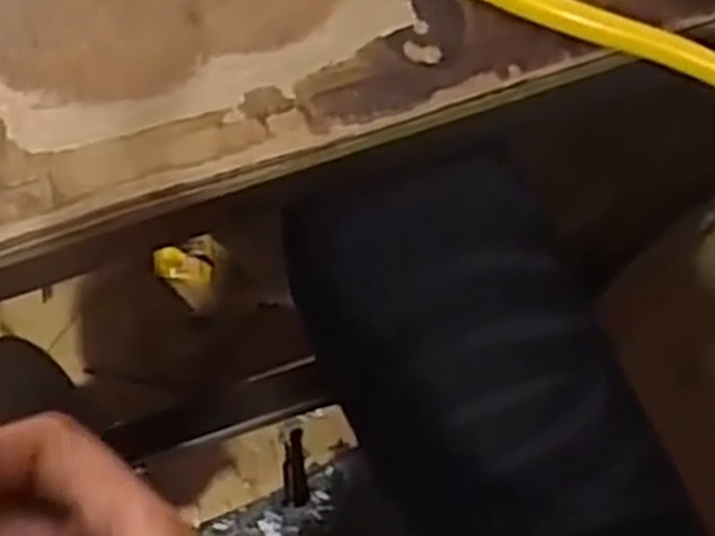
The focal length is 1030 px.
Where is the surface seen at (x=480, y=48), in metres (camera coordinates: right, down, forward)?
(0.044, -0.079, 0.368)

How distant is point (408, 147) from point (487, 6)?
0.079m

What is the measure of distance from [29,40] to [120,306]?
0.723m

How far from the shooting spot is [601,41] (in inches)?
14.27

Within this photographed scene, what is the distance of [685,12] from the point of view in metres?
0.373

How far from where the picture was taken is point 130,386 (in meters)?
1.077

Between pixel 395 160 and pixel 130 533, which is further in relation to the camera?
pixel 395 160

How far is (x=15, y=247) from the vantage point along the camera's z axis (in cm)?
35.8

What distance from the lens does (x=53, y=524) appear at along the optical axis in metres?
0.303

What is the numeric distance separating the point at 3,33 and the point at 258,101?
101mm

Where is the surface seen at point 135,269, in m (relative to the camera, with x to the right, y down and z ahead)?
(-0.233, 0.001, 1.080)

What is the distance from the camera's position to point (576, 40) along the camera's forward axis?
0.366 m

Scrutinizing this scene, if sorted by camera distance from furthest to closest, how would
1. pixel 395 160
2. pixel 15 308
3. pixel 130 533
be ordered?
pixel 15 308
pixel 395 160
pixel 130 533

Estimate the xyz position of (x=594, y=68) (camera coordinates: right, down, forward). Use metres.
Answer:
(0.086, -0.072, 0.376)

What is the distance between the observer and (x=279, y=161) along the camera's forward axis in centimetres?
36.3

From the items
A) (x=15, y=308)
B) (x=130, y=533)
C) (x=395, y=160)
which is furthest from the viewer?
(x=15, y=308)

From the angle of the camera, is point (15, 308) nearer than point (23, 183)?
No

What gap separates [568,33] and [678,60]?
0.039m

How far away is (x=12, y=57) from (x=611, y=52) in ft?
0.714

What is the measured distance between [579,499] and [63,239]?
0.220 metres

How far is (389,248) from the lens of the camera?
43.6 centimetres

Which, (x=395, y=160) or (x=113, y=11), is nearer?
(x=113, y=11)

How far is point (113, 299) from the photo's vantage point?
107.6 cm
